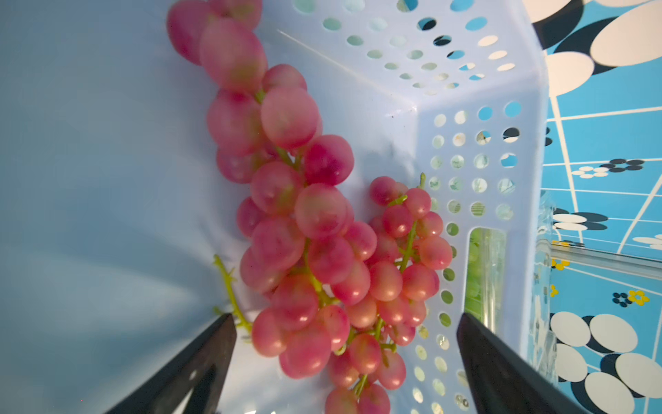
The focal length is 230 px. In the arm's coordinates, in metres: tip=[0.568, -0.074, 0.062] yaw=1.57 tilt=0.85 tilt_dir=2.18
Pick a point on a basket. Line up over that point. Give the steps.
Basket: at (477, 117)
Spot straight below the gripper: (334, 320)
Offset right in the image ~ 0.118 m
Offset up in the image ~ 0.099 m
Image right, in the arm's axes = (cos(yaw), sin(yaw)) = (cos(1.57), sin(1.57)) = (0.001, 1.000)
Image up, in the arm's axes = (-sin(yaw), cos(yaw)) = (-1.000, 0.001)
Move = offset right * image right + offset up * image up = 0.118 * (0.001, 1.000) + 0.099 * (-1.000, 0.001) = (-0.099, 0.118) m
New position = tip + move = (0.568, -0.074) + (-0.099, 0.118) = (0.469, 0.044) m
Distance to move = sqrt((-0.099)**2 + 0.118**2) = 0.154 m
Already lined up (within 0.02 m)? 0.154 >= 0.02, so no
